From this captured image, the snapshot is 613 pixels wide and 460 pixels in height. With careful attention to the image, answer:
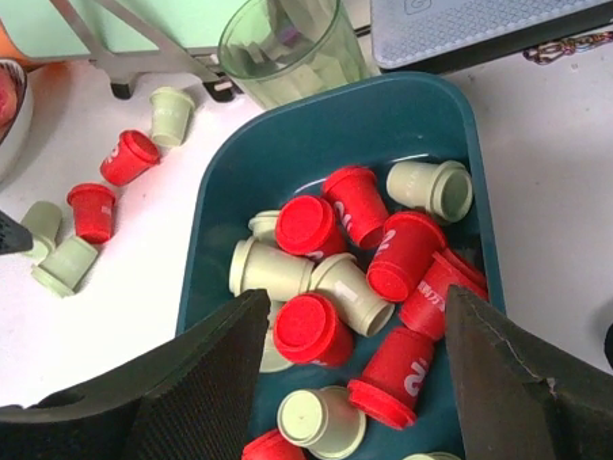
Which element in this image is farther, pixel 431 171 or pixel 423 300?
pixel 431 171

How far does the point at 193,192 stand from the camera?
42.6 cm

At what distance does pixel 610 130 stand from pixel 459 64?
3.83 inches

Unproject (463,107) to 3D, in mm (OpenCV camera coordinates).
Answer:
(78, -61, 260)

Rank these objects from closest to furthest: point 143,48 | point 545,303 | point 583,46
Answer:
point 545,303
point 583,46
point 143,48

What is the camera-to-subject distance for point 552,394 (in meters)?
0.071

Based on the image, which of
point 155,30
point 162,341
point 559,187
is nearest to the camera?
point 559,187

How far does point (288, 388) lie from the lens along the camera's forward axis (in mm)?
305

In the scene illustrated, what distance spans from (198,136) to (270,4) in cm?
14.3

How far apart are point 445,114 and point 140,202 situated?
0.270 meters

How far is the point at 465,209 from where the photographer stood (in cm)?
29.7

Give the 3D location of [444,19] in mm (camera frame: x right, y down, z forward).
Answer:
(83, -127, 316)

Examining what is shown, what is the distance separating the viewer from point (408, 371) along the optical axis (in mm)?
251

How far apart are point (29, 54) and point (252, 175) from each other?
355 millimetres

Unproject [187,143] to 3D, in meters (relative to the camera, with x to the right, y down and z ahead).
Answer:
(-0.098, -0.073, 0.459)

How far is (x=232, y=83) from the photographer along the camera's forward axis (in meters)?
0.444

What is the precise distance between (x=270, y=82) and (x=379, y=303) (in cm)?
13.9

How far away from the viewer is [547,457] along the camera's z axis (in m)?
0.064

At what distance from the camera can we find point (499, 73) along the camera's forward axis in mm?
341

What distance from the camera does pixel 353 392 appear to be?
0.828ft

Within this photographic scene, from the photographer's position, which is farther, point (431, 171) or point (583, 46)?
point (583, 46)

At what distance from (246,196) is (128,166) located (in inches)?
5.88

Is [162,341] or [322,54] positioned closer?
[322,54]
